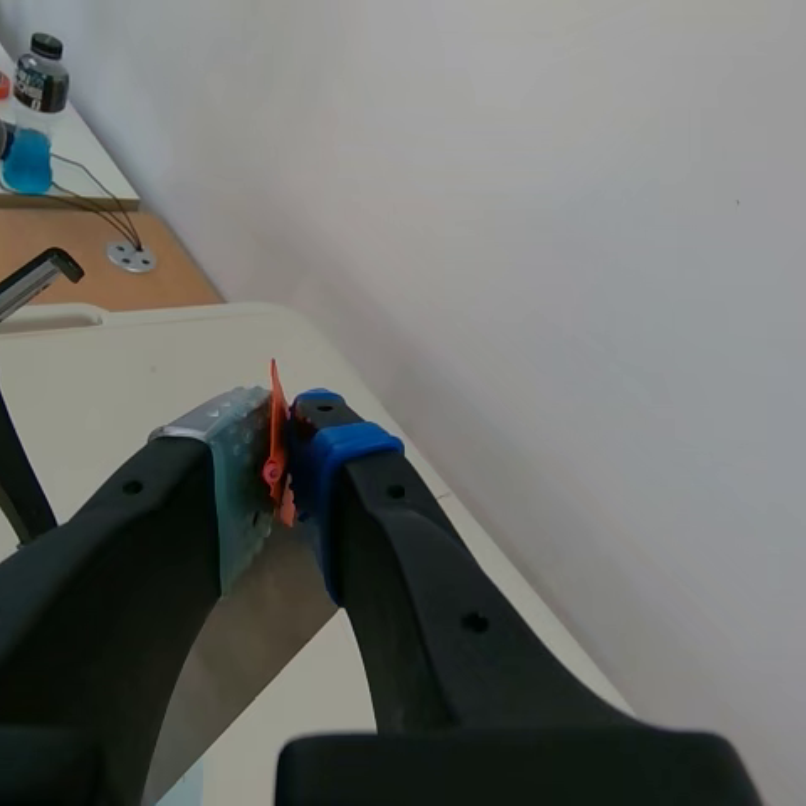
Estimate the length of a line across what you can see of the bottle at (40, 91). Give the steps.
Actual size ≈ 22.4 cm
Endpoints: (28, 191), (47, 35)
Size in the image = √((47 − 28)² + (191 − 35)²) = 157 px
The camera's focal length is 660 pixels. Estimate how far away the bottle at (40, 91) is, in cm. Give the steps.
Depth = focal length × actual size ÷ size in the image = 660 × 22.4 ÷ 157 = 94.2 cm
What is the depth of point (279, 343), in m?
0.63
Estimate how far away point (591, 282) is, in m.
0.61
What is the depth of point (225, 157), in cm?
95.8
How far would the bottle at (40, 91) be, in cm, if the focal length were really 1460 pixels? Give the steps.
Depth = focal length × actual size ÷ size in the image = 1460 × 22.4 ÷ 157 = 208.3 cm
